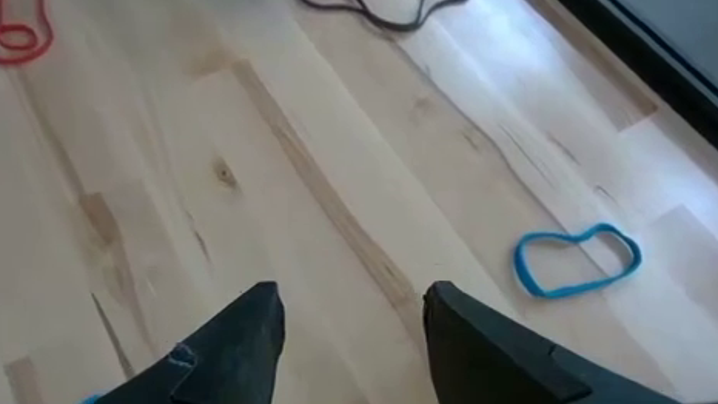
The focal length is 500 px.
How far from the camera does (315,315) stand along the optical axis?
0.23 meters

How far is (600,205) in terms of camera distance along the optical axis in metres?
0.29

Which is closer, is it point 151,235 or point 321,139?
point 151,235

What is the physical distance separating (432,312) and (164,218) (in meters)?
0.18

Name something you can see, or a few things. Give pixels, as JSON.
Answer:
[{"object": "blue band", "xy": [577, 261]}]

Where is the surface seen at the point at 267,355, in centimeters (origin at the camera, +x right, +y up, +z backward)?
(-1.6, -2.7, -8.6)

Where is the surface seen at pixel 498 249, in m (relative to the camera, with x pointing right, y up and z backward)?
(0.073, -0.025, -0.271)

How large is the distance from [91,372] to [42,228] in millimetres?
77

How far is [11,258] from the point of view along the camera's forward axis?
222mm

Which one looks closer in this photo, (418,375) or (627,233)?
(418,375)

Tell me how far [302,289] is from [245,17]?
0.611 feet

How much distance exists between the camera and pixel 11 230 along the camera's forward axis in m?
0.23

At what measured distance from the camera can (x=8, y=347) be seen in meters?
0.20

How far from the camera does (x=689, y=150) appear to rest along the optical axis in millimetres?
328

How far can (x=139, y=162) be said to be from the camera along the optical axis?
0.848 ft

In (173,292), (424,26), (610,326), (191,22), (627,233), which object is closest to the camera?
(173,292)

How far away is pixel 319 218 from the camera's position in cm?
26.1

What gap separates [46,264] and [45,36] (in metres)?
0.15
